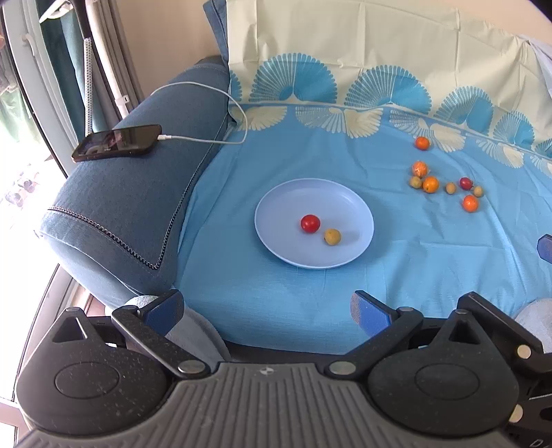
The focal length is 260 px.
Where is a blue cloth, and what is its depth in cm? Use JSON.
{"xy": [430, 252], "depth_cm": 37.8}
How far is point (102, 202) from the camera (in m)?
0.292
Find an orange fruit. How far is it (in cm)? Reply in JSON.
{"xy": [430, 185], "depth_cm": 46.0}
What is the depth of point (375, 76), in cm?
61.1
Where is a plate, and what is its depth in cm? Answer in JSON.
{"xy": [340, 209], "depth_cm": 44.8}
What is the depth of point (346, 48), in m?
0.575
